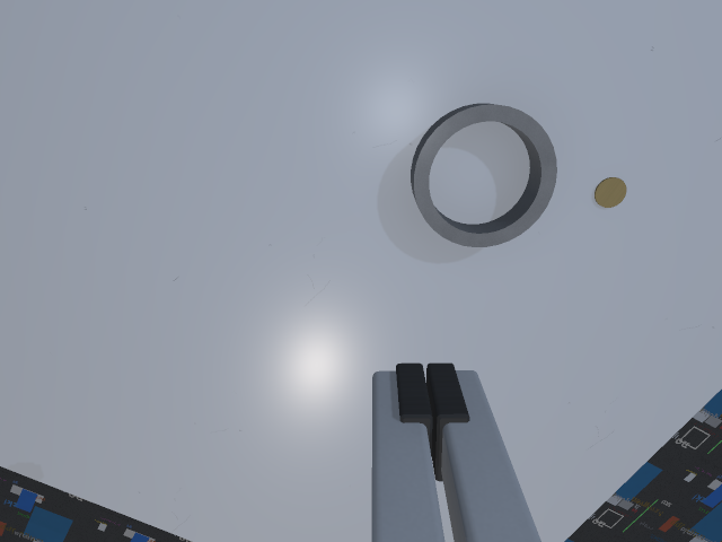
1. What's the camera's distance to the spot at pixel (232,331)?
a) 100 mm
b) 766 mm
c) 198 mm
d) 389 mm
d
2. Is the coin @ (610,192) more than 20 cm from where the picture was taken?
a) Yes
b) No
a
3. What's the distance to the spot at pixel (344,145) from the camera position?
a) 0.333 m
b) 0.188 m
a
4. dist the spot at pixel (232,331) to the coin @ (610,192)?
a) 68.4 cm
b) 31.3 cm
b
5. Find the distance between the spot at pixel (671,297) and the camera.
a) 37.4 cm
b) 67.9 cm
a
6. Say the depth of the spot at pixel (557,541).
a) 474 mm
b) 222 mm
a
